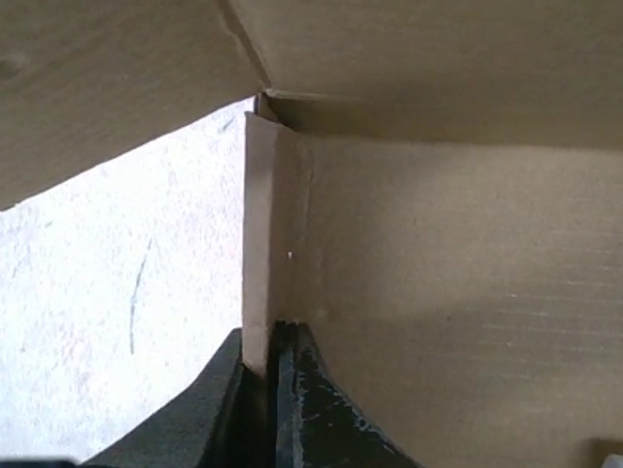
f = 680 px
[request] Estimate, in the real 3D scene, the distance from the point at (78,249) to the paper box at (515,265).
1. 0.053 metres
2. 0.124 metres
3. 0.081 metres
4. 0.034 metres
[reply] 2. 0.124 metres
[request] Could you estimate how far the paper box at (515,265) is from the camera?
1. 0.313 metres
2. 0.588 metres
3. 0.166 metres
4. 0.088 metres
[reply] 3. 0.166 metres
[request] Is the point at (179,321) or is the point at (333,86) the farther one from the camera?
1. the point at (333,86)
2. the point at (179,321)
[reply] 2. the point at (179,321)
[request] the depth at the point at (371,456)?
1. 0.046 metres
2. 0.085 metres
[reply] 2. 0.085 metres
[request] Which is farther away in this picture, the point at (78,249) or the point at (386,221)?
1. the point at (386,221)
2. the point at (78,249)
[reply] 2. the point at (78,249)
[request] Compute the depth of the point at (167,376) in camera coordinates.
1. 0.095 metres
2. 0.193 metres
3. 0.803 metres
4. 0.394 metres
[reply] 2. 0.193 metres
